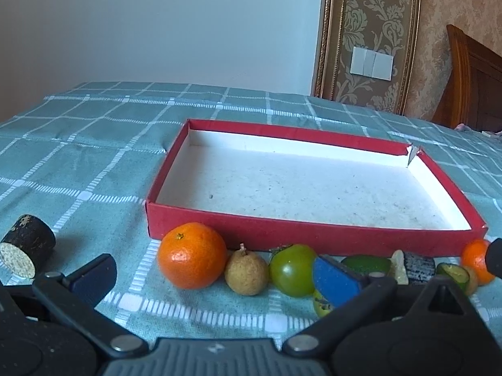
<question>In image coordinates, is the small orange near column 191, row 256 located right or left of the green tomato near column 290, row 265?</question>
<answer>left</answer>
<question>Looking at the gripper camera image, is the small orange near column 191, row 256 wider than 70 millimeters? True or false?</question>
<answer>False</answer>
